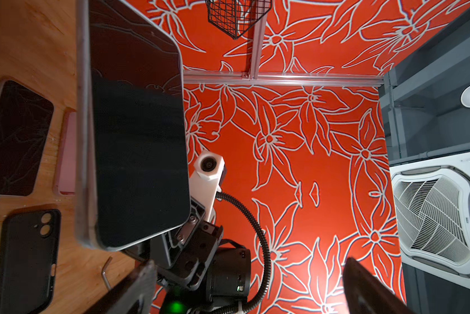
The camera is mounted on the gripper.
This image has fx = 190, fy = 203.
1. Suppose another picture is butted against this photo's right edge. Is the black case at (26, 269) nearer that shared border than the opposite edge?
No.
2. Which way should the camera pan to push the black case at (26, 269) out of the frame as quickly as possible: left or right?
Right.
